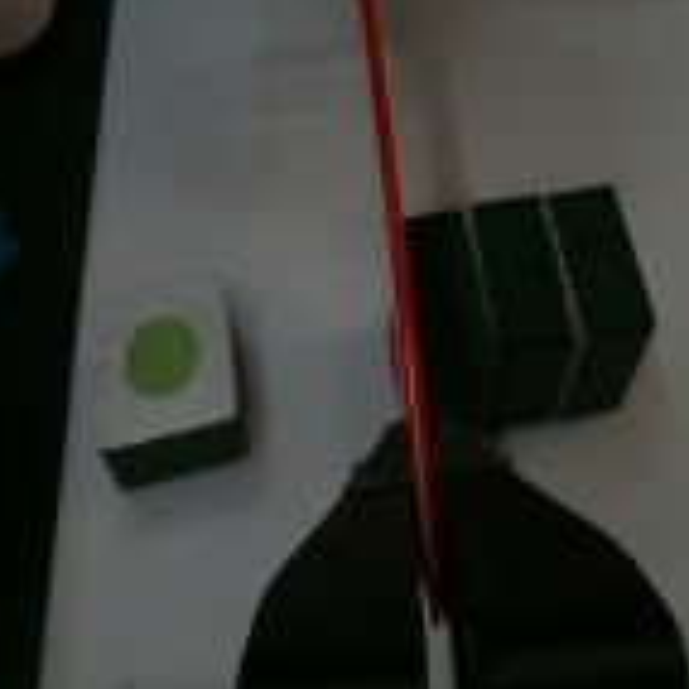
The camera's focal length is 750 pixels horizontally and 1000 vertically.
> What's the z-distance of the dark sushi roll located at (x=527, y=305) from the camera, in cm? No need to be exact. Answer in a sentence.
The z-distance from the camera to the dark sushi roll located at (x=527, y=305) is 17 cm.
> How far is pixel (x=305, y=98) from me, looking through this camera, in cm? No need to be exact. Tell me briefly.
The z-distance from the camera to pixel (x=305, y=98) is 26 cm.
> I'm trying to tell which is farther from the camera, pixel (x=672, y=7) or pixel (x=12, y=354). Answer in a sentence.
Between pixel (x=672, y=7) and pixel (x=12, y=354), the object deeper in the scene is pixel (x=672, y=7).
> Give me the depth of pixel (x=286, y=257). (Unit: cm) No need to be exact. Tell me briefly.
The range from the camera to pixel (x=286, y=257) is 23 cm.
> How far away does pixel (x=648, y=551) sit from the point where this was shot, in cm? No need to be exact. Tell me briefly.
The range from the camera to pixel (x=648, y=551) is 19 cm.
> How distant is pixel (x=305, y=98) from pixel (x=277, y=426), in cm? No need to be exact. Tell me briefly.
distance from pixel (x=277, y=426) to pixel (x=305, y=98) is roughly 10 cm
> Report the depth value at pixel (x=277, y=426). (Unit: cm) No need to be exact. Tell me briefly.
Pixel (x=277, y=426) lies at roughly 20 cm from the camera.
